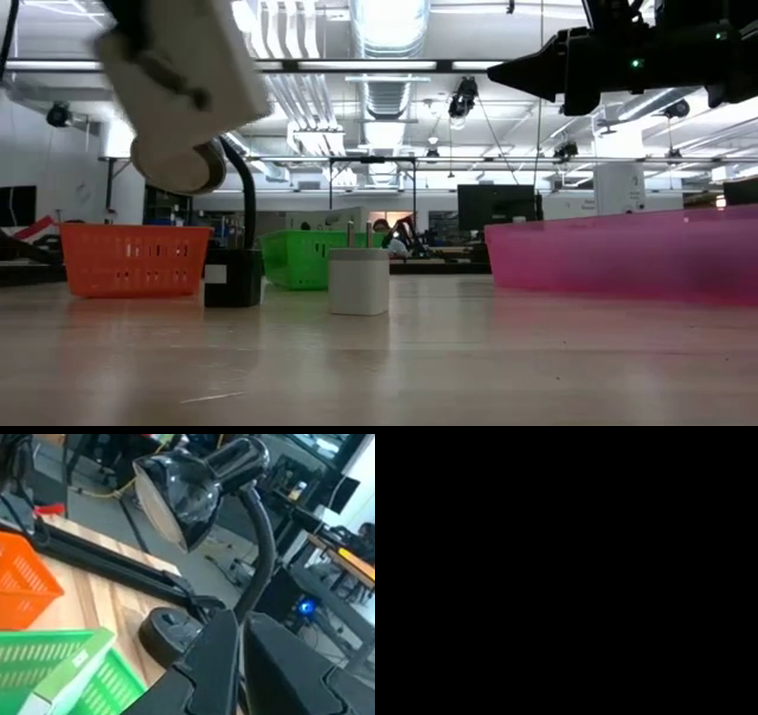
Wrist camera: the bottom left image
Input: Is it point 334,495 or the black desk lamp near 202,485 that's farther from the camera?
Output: point 334,495
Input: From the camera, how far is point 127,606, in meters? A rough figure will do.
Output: 0.65 meters
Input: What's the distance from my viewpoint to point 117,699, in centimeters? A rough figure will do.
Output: 40 centimeters
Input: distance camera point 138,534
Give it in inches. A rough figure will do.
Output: 132 inches
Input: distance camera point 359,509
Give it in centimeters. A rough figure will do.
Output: 457 centimeters
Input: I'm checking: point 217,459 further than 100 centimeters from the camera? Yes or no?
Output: no
